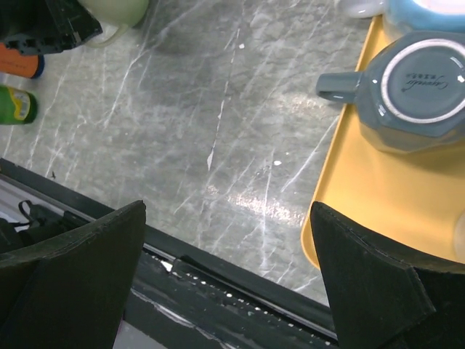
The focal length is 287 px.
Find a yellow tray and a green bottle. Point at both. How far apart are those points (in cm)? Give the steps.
Yellow tray: at (363, 182), depth ≈ 27.9 cm
Green bottle: at (15, 105), depth ≈ 47.6 cm
Gap in the image plane ≈ 51.4 cm
Depth gap = 47.6 - 27.9 = 19.7 cm
Total distance = sqrt(gap in the image plane^2 + depth gap^2) = sqrt(51.4^2 + 19.7^2) = 55.0 cm
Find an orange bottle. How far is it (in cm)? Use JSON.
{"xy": [22, 62], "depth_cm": 46.7}
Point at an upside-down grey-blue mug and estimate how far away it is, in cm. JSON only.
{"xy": [414, 80], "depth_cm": 16.2}
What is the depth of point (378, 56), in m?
0.178
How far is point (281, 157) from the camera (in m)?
0.317
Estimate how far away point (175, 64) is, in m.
0.374
